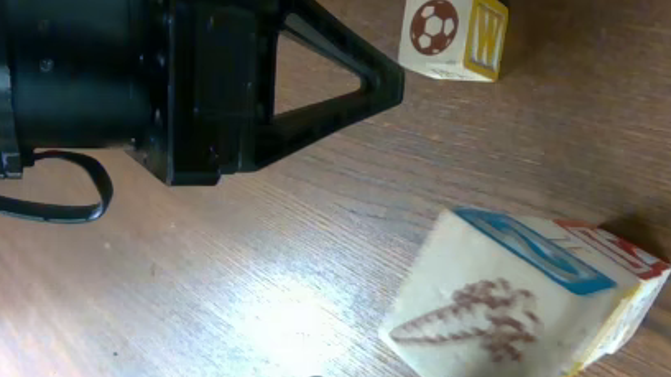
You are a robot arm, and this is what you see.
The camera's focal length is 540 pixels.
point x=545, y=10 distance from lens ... 21 centimetres.
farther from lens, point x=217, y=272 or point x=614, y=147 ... Point x=217, y=272.
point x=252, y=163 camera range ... 17 centimetres.
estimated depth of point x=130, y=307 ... 42 centimetres.
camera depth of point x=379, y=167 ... 26 centimetres.
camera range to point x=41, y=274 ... 54 centimetres.
